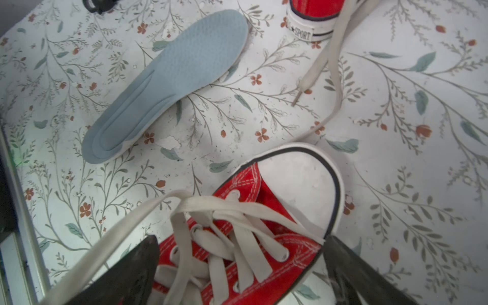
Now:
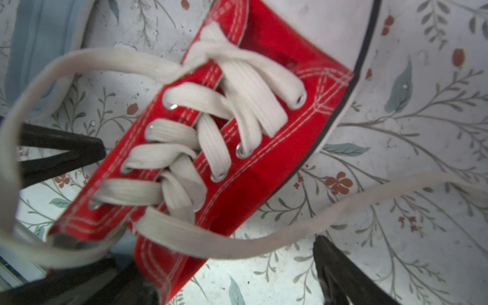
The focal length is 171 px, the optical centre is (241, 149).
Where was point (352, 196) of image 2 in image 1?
out of view
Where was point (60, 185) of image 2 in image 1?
[81, 214]
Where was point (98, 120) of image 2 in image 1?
[133, 179]
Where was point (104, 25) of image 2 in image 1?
[167, 121]
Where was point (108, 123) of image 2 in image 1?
[138, 185]
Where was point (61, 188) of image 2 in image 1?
[81, 217]
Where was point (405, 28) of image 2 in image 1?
[360, 216]
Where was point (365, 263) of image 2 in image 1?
out of view
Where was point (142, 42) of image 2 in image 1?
[187, 143]
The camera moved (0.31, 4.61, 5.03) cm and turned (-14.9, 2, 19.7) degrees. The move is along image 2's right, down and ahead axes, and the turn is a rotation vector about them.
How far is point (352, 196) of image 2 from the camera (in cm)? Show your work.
In image 1: out of view, so can't triangulate
Depth ≈ 11.4 cm
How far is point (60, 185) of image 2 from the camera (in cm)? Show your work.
In image 1: (81, 214)
Lens distortion: small
With the camera's turn undone = (81, 214) rotated by (14.9, -2, -19.7) degrees = (108, 215)
Shift in x = 108 − 60 = 48 px
Pixels from centre = 108 − 241 = -133 px
Depth = (focal length × move right − pixels from centre × move ahead) ÷ shift = (171 × 0.31 − (-133) × 5.03) ÷ 48 = (53.01 − (-668.99)) ÷ 48 = 722 ÷ 48 = 15.0 cm
